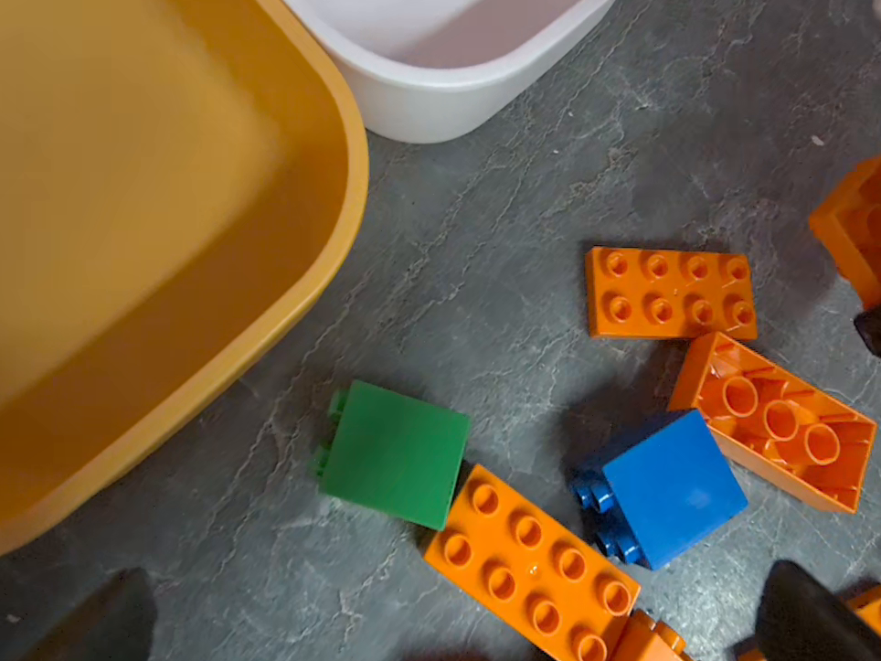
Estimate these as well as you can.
Question: To slide the blue brick at (654, 486) toward the green lego at (392, 460), which way do I push it, right or left, from the camera's view?
Answer: Left

Question: To hide the blue brick at (654, 486), which half of the photo should you cover, the left or right?
Answer: Right

